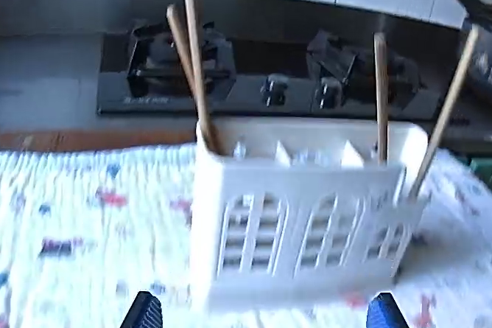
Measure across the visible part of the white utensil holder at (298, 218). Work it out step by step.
Physical size ≈ 15.3 cm
Edge pixels: (306, 302), (310, 119)
Size in the image = √((310 - 306)² + (302 - 119)²) = 183 px
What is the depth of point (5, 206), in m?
0.422
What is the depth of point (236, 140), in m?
0.346
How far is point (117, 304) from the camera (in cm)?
34.9
